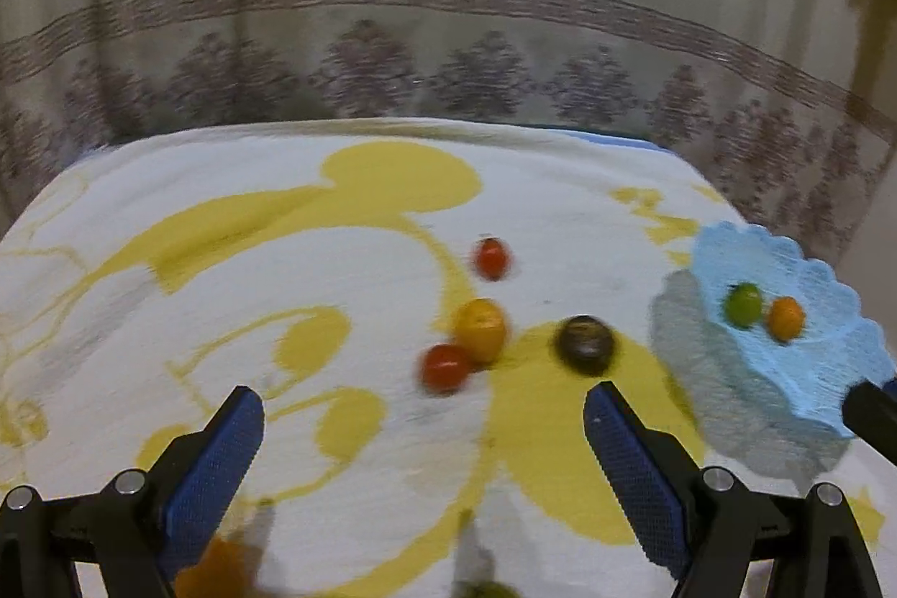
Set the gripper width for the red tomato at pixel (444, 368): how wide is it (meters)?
Around 0.031 m across.

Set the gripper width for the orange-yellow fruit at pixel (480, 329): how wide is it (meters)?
Around 0.032 m across.

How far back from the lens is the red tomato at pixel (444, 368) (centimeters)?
It's roughly 23.7 cm from the lens.

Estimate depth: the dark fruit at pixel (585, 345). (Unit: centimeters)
About 25.6 cm from the camera.

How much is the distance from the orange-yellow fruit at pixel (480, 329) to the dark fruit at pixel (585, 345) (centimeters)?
~7.0 cm

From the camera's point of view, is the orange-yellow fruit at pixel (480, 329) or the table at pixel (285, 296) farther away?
The farther one is the table.

